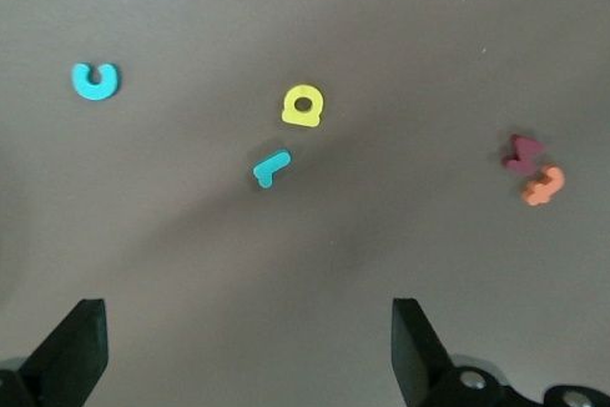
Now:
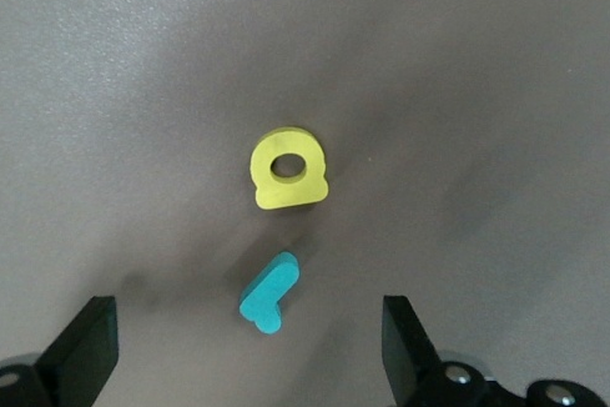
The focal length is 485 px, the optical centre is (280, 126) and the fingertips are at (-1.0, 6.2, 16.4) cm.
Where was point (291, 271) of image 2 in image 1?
[286, 157]
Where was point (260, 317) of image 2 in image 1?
[261, 177]
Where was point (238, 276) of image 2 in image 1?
[256, 154]
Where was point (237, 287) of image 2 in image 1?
[254, 160]
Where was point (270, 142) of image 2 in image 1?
[299, 89]
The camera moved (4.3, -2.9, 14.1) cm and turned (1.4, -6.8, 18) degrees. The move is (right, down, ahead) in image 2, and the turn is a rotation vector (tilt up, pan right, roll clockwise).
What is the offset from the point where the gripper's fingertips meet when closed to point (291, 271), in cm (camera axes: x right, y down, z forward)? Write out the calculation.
Same point in image 1: (286, 157)
Lens distortion: small
Corrected for the turn = (286, 157) rotated by (-1.4, 6.8, -18) degrees = (354, 157)
Parallax in y = 157 - 271 = -114 px
Pixels from centre = 157 - 126 = 31 px
Depth = (focal length · move down - pixels from centre · move ahead) / parallax = (485 · (-2.9) - 31 · 14.1) / (-114) = (-1406.5 - 437.1) / (-114) = -1843.6 / (-114) = 16.2 cm
Right of the camera = (x - centre x) · depth / focal length = (291 - 280) · 16.2 / 485 = 0.4 cm
Down from the camera = (y - centre y) · depth / focal length = (271 - 126) · 16.2 / 485 = 4.8 cm
From the fingertips = (right, down, depth) - fingertips = (0.4, 4.8, 16.2) - (-1.0, 6.2, 16.4) = (1.4, -1.4, -0.2) cm
Between the fingers? maybe
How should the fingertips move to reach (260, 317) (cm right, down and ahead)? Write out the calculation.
Same point in image 1: (261, 177)
Lens distortion: small
Corrected for the turn = (261, 177) rotated by (-1.4, 6.8, -18) degrees = (336, 183)
Parallax in y = 183 - 317 = -134 px
Pixels from centre = 183 - 126 = 57 px
Depth = (focal length · move down - pixels from centre · move ahead) / parallax = (485 · (-2.9) - 57 · 14.1) / (-134) = (-1406.5 - 803.7) / (-134) = -2210.2 / (-134) = 16.5 cm
Right of the camera = (x - centre x) · depth / focal length = (260 - 280) · 16.5 / 485 = -0.7 cm
Down from the camera = (y - centre y) · depth / focal length = (317 - 126) · 16.5 / 485 = 6.5 cm
From the fingertips = (right, down, depth) - fingertips = (-0.7, 6.5, 16.5) - (-1.0, 6.2, 16.4) = (0.3, 0.3, 0.1) cm
Between the fingers? yes
